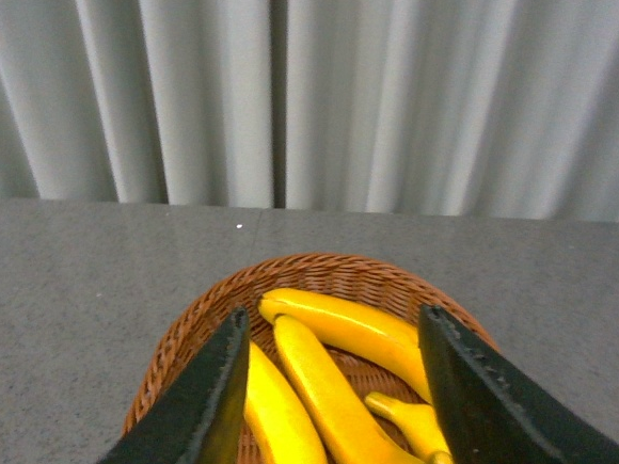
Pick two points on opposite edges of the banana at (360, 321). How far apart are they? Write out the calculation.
True span: about 4.2 cm
Endpoints: (346, 350), (368, 306)
Span in pixels = sqrt((368 - 346)^2 + (350 - 306)^2) = 49 px
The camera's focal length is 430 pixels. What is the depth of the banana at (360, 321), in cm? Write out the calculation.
Depth = focal length * true span / span in pixels = 430 * 4.2 / 49 = 36.9 cm
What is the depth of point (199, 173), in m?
0.625
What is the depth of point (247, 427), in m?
0.322
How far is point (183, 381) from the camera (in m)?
0.071
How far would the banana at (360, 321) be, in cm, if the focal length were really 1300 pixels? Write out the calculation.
Depth = focal length * true span / span in pixels = 1300 * 4.2 / 49 = 111.4 cm
